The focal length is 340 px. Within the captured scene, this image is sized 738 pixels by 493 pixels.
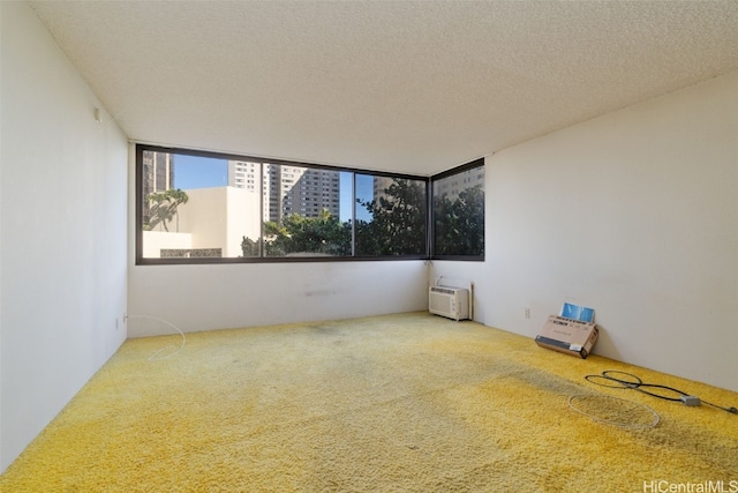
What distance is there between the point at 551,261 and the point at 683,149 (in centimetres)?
151

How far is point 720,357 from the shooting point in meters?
2.54

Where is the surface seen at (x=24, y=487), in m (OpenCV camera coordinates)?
(-1.50, 1.05, 1.48)

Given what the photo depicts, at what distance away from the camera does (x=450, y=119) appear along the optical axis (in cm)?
342

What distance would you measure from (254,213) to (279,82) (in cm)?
242

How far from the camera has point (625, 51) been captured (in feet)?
7.34

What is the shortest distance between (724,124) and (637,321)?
1.69m

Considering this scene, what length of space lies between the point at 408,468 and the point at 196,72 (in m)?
2.90

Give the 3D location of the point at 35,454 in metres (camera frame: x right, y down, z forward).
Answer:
(-1.68, 1.05, 1.71)

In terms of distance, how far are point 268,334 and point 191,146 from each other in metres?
2.53

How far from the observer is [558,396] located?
2.42 m

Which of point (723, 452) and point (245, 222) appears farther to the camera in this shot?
point (245, 222)

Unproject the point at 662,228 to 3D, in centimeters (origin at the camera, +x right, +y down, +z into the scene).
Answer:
(249, -16, 288)

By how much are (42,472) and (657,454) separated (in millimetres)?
2984

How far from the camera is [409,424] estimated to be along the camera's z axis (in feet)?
6.64

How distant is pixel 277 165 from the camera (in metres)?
4.90

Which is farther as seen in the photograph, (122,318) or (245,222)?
(245,222)

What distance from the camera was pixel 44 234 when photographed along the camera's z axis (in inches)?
77.4

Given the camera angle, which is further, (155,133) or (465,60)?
(155,133)

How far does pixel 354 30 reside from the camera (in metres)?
2.04

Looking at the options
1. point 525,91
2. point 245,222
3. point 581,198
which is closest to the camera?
point 525,91

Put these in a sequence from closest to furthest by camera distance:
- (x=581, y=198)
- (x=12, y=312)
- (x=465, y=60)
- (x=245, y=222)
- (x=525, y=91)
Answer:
(x=12, y=312) < (x=465, y=60) < (x=525, y=91) < (x=581, y=198) < (x=245, y=222)

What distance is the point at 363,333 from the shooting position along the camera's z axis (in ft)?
14.1
